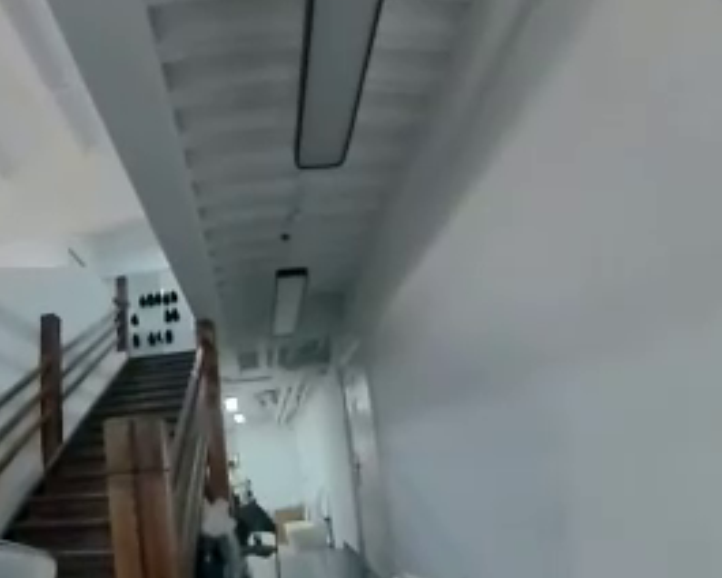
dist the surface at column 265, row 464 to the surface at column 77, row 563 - 3.21 metres
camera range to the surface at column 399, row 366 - 2.72 metres
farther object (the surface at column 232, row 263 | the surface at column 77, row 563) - the surface at column 232, row 263
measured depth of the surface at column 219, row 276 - 3.04 metres
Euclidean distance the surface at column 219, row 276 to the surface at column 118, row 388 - 2.08 metres
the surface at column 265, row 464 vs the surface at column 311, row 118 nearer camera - the surface at column 311, row 118
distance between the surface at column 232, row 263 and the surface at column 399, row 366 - 1.37 metres
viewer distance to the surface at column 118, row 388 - 3.85 metres
